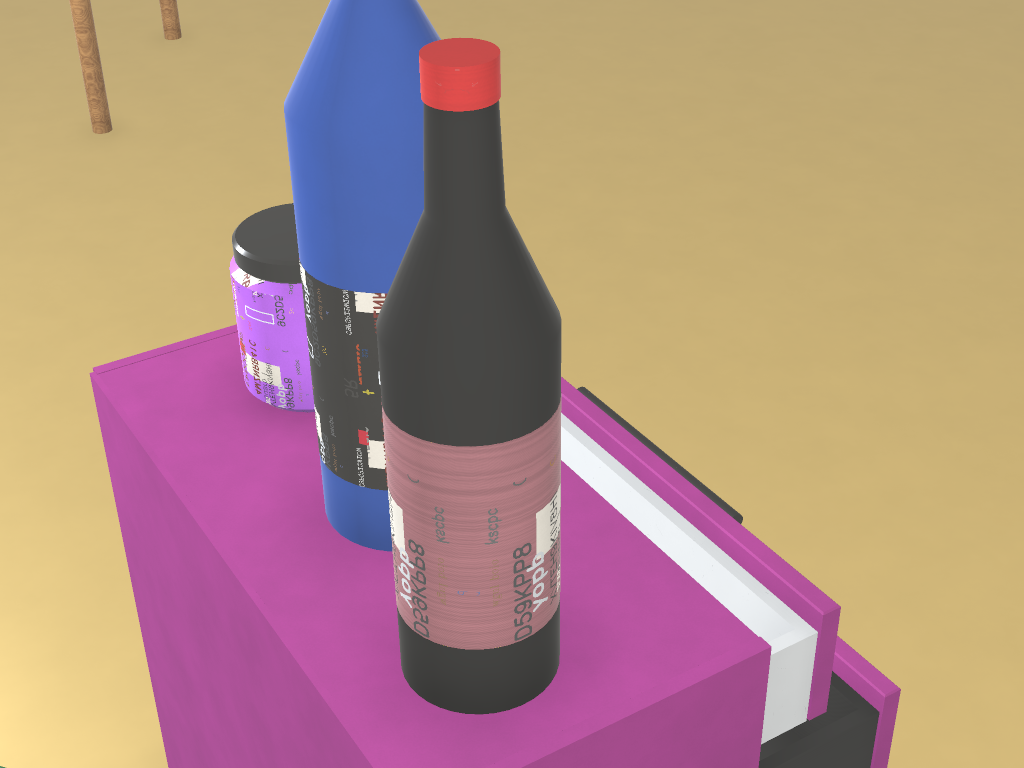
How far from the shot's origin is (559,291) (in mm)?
1734

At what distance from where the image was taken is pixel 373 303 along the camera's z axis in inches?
27.50

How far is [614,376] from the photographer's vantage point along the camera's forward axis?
1.580m

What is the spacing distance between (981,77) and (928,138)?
259mm

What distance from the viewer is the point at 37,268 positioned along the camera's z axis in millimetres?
1799

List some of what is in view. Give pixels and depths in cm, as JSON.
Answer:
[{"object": "bottle", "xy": [471, 414], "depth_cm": 59.1}]

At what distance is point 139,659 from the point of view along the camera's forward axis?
4.036 ft

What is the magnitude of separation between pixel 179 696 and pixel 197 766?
56mm

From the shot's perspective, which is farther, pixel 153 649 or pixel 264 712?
pixel 153 649

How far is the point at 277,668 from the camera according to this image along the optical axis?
748mm

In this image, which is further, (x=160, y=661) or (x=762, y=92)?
(x=762, y=92)

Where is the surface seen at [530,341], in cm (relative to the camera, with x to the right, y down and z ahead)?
(0.7, -1.7, 58.8)

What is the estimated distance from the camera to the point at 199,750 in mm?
994

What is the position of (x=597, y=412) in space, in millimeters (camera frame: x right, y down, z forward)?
(52, 17, 905)

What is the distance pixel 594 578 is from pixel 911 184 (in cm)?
134.2

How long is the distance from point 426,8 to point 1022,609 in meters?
1.649

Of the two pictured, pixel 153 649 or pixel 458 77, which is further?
pixel 153 649

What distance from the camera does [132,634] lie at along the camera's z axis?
125.5 cm
